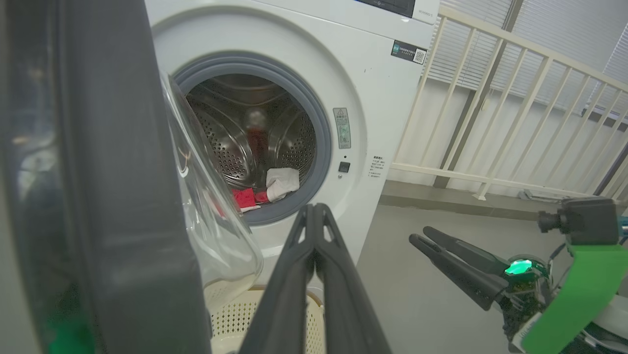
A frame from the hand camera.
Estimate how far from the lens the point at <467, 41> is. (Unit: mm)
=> 1285
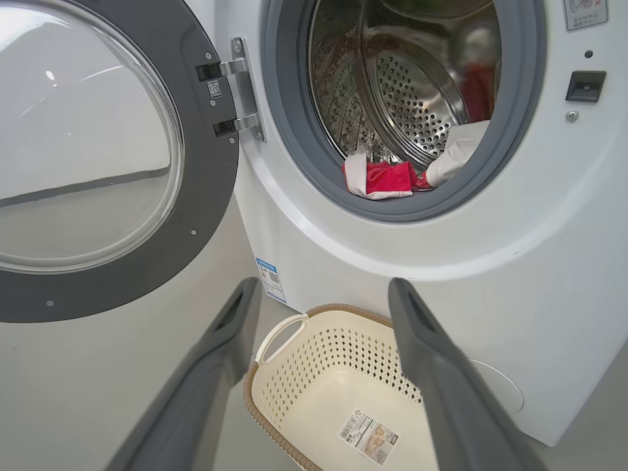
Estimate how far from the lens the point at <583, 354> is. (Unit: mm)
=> 326
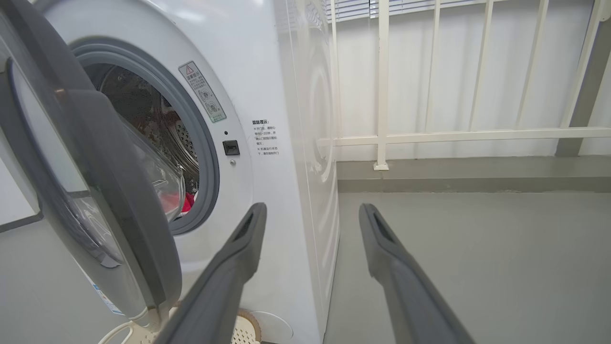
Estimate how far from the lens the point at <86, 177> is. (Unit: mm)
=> 168
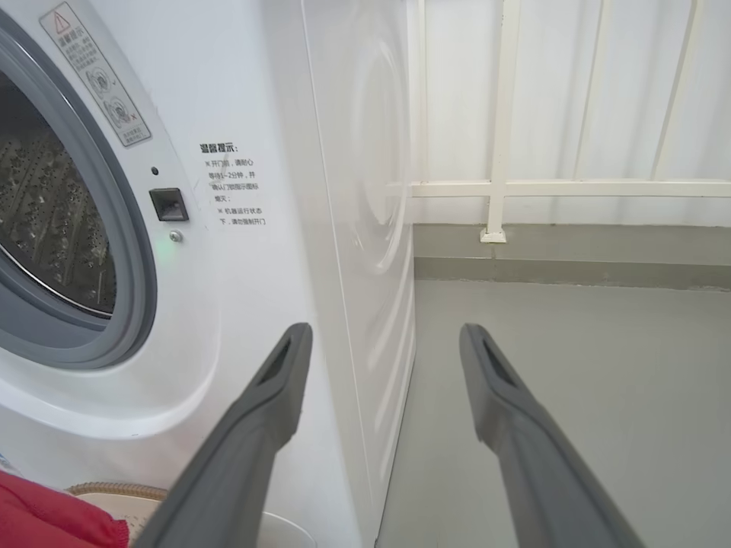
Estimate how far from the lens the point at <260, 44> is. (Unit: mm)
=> 185
